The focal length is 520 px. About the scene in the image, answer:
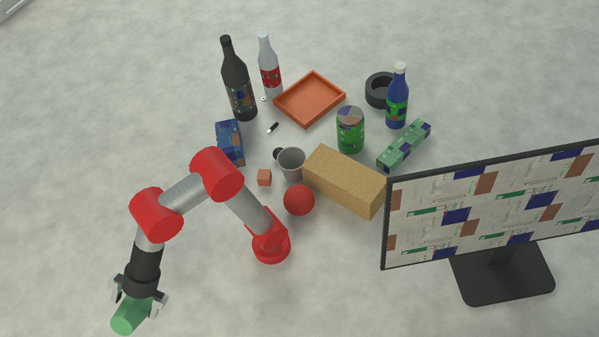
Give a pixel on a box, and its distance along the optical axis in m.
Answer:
(344, 181), 1.330 m

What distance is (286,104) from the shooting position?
5.292 ft

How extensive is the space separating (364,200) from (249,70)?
2.206 ft

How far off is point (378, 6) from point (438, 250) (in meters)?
1.048

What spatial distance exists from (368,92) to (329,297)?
0.630 meters

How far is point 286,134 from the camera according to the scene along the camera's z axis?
155.1 centimetres

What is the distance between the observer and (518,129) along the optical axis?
1.478m

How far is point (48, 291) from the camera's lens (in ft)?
4.382

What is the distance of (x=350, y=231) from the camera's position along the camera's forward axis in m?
1.349

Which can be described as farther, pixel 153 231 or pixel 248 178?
pixel 248 178

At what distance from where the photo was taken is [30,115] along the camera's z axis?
1.699 meters

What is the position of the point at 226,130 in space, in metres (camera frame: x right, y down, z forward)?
(-0.208, -0.109, 1.481)

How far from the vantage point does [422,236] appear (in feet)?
3.404

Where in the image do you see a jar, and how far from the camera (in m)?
[350,129], 1.386 m

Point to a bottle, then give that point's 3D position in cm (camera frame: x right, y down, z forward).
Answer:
(237, 82), at (-17.4, -24.1, 145.5)

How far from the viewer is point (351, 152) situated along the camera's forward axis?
57.79 inches

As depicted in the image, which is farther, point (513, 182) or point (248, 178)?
point (248, 178)

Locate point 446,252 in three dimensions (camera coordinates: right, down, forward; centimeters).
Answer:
(31.8, 18.2, 112.2)

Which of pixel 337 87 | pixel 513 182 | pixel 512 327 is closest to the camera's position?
pixel 513 182

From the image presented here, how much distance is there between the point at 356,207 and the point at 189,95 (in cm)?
69.3
